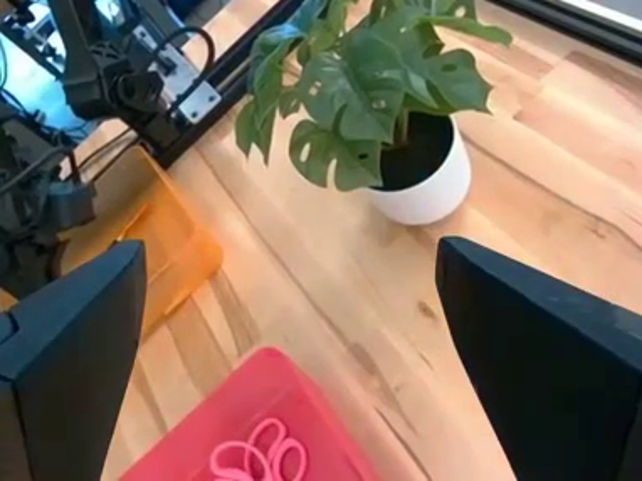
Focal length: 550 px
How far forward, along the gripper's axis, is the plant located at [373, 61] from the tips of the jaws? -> Roughly 24 centimetres.
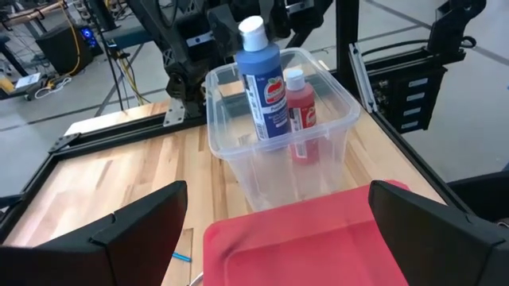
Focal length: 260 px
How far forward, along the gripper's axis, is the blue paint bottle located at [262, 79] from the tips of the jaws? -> Roughly 19 centimetres.
